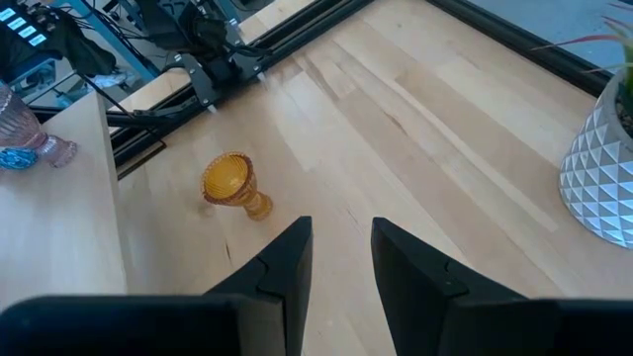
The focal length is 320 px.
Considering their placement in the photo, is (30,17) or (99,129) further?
(30,17)

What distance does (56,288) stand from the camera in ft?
0.968

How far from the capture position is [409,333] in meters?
0.074

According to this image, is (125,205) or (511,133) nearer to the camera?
(511,133)

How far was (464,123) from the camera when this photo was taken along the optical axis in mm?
413

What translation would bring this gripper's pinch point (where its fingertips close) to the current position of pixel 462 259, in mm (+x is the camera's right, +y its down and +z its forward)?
(145, 69, 226)

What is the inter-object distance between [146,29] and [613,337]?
563mm

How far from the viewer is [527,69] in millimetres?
421

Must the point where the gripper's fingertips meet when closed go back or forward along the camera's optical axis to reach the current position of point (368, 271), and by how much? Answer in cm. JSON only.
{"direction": "forward", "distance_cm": 25.0}

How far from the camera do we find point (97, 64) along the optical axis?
196.9 centimetres

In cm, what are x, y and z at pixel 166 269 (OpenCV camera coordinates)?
(-20.8, 13.0, 44.7)

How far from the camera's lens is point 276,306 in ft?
0.177

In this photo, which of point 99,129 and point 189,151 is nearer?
point 99,129

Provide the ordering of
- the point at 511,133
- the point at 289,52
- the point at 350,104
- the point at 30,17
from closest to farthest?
the point at 511,133 → the point at 350,104 → the point at 289,52 → the point at 30,17

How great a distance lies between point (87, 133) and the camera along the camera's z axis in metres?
0.410

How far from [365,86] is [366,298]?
312 mm

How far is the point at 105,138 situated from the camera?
0.395 m

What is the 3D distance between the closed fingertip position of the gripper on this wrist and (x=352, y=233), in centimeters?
28.4

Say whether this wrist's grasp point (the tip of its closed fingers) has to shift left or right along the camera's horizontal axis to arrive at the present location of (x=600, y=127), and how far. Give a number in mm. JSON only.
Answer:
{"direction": "right", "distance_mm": 215}

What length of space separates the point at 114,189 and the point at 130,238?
19.0 cm

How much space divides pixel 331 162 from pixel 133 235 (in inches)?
13.05

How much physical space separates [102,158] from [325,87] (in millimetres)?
332

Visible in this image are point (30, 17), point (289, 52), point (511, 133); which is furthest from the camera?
point (30, 17)

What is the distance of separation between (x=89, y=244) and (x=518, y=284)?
41.9 cm

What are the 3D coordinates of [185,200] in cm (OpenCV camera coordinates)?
(-20.2, 3.7, 50.0)

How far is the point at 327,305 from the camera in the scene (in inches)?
14.00

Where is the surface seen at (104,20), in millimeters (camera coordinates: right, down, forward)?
(-1015, -755, 1530)
